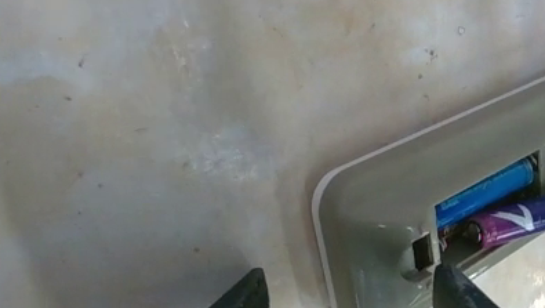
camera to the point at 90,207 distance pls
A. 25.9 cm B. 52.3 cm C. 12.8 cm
C
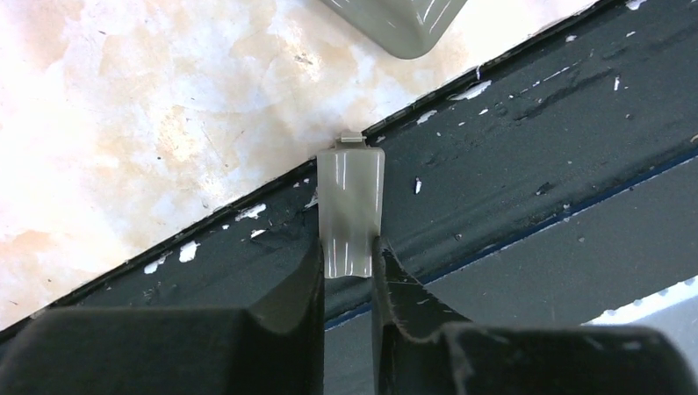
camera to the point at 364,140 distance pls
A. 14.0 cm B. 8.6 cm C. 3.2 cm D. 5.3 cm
A
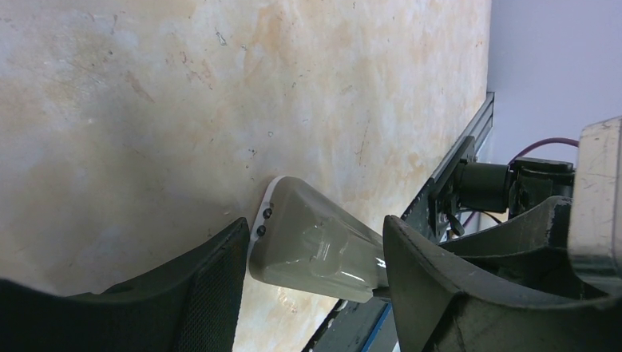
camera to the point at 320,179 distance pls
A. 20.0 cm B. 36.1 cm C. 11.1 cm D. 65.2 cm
A
